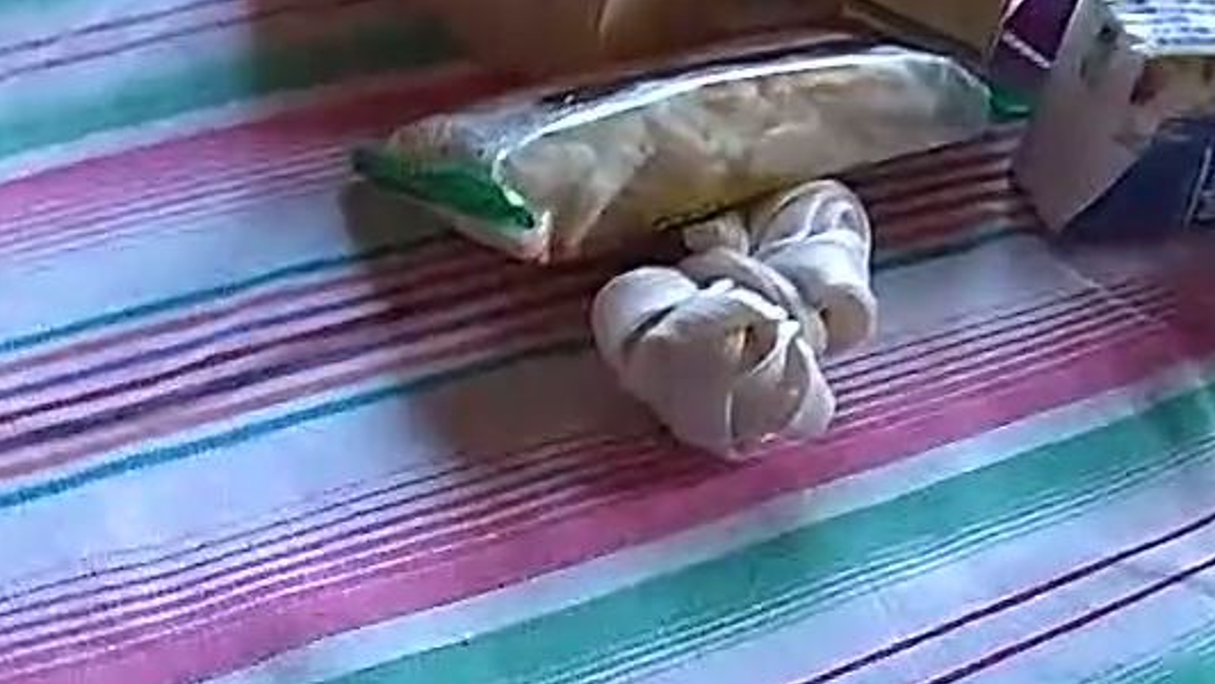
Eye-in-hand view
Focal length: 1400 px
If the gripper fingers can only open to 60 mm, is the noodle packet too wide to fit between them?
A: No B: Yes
A: No

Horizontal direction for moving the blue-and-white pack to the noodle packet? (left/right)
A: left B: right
A: left

